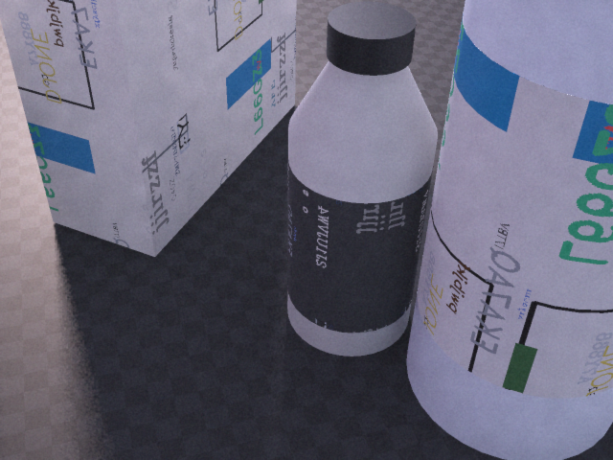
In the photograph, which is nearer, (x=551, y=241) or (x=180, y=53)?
(x=551, y=241)

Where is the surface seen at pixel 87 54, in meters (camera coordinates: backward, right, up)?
(-0.303, -0.090, 0.072)

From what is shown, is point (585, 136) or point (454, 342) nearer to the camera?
point (585, 136)

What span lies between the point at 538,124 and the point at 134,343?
202mm

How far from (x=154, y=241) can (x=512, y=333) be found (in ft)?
0.613

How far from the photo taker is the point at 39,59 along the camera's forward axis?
317 millimetres

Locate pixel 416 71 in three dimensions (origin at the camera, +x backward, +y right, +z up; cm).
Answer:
(-51.8, 7.7, 11.1)

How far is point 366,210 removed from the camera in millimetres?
268

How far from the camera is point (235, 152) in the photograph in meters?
0.416

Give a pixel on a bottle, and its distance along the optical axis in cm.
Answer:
(358, 185), 26.1 cm

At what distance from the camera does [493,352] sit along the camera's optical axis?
252mm

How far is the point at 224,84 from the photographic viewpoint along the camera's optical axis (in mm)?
381

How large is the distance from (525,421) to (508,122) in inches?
4.70

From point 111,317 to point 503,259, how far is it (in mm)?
186

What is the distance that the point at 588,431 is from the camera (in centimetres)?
27.6

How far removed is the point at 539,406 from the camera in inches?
10.24

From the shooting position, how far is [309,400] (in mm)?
302

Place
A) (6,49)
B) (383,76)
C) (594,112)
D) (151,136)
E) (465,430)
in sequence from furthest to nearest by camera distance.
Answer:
1. (6,49)
2. (151,136)
3. (465,430)
4. (383,76)
5. (594,112)
